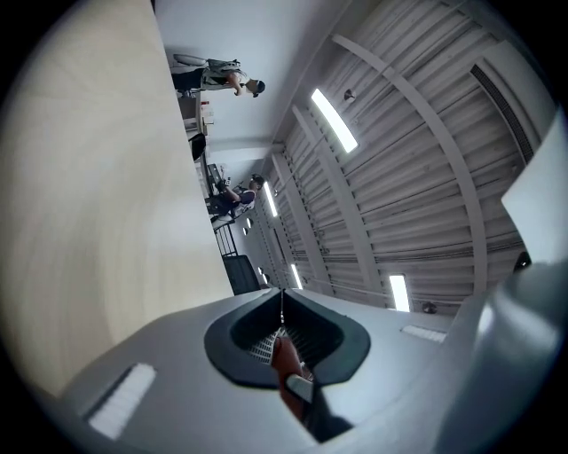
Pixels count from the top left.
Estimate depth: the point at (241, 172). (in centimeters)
444.9 cm
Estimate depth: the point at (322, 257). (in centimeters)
364.9 cm
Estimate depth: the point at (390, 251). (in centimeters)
188.0 cm
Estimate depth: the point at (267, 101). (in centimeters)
236.6 cm
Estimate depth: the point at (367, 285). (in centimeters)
214.0 cm
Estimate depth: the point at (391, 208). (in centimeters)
172.8 cm
